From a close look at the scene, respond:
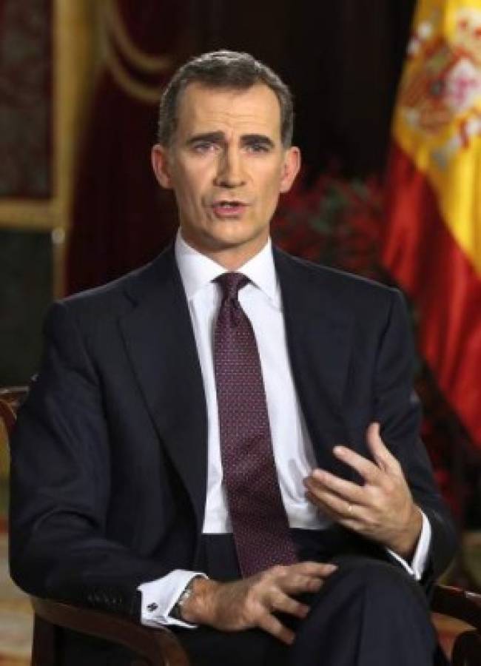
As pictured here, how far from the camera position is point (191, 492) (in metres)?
5.23

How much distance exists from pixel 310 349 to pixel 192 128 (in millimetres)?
465

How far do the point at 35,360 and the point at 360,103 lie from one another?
10.8 feet

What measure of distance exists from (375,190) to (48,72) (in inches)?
140

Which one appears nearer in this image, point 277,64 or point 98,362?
point 98,362

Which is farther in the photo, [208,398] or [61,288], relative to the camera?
[61,288]

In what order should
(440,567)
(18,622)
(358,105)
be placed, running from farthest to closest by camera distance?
(358,105) → (18,622) → (440,567)

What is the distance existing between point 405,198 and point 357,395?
4515mm

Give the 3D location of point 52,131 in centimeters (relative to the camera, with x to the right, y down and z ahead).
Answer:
(-94, -100, 1518)

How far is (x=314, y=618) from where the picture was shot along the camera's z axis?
4645mm

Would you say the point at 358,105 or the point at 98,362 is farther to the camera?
the point at 358,105

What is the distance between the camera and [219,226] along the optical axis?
548 centimetres

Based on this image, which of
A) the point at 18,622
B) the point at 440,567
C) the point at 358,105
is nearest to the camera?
the point at 440,567

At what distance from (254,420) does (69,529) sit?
0.49 metres

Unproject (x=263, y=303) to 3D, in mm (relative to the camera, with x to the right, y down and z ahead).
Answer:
(42, -55, 5719)

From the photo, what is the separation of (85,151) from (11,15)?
1.09 m

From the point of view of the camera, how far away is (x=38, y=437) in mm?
5242

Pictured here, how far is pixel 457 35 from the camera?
380 inches

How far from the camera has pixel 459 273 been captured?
9836mm

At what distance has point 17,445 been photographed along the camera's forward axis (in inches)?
208

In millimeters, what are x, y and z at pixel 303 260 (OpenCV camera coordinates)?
(122, -141, 5965)

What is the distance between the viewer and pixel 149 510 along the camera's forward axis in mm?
5309

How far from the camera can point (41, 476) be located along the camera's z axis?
17.0 ft
